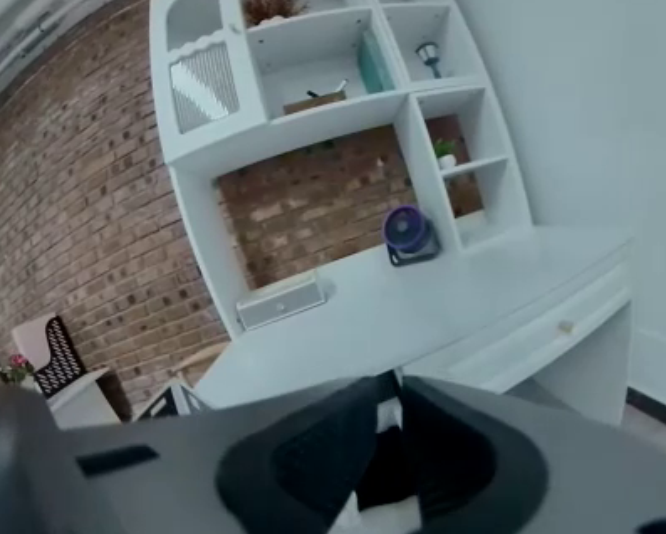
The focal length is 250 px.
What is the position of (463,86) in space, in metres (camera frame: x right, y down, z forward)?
(0.382, -0.560, 0.595)

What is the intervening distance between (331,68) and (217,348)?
112.4 cm

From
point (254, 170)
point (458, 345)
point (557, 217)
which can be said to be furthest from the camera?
point (254, 170)

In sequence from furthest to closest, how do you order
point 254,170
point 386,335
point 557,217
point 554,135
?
point 254,170
point 557,217
point 554,135
point 386,335

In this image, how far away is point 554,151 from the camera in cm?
56.7

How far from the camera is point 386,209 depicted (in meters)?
0.957

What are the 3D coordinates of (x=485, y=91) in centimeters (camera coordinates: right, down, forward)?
(46.7, -56.5, 59.9)

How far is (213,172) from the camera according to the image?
2.669 ft

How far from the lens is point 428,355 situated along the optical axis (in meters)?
0.340

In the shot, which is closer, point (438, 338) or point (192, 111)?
point (438, 338)

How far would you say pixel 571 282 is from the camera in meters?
0.327

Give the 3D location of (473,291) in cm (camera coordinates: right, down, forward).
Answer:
(27.0, 5.2, 44.0)

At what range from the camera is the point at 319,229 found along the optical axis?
0.958m

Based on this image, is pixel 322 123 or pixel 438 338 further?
pixel 322 123

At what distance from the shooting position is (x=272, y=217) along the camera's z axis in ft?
3.097

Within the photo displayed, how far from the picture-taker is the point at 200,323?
3.280 feet

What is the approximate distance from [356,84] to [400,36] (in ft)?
0.831

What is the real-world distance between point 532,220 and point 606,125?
0.458m

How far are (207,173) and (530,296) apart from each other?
954 mm

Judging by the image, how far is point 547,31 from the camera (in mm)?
385

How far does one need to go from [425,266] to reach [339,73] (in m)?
0.772

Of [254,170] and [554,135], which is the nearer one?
[554,135]

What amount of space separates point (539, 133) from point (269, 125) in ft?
2.813
